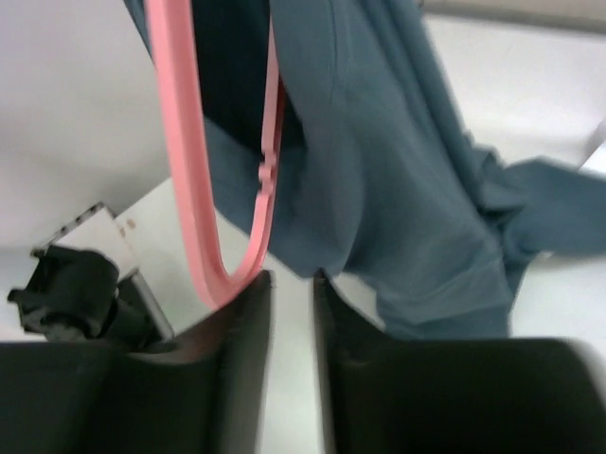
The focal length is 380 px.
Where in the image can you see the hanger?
(172,113)

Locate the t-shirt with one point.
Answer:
[398,170]

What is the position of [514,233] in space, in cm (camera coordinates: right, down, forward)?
(18.5, 0.3, 32.8)

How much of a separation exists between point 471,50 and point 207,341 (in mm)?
685

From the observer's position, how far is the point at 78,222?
658 mm

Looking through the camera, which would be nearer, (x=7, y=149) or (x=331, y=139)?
(x=331, y=139)

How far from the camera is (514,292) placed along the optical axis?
334 millimetres

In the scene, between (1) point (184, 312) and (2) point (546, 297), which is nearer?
(2) point (546, 297)

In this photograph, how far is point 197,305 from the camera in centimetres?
45.5

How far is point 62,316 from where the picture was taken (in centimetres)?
33.1

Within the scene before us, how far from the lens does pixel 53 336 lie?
1.142 ft

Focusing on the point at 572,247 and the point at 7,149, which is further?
the point at 7,149

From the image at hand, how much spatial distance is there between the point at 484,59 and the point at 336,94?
0.565 meters

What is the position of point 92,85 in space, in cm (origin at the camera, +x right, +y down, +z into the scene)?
(-32.8, -22.3, 57.1)

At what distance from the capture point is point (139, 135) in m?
0.653

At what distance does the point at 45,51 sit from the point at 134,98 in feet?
0.429

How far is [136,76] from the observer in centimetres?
59.8

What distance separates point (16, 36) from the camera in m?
0.494

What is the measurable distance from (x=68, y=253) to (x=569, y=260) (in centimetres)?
47.8
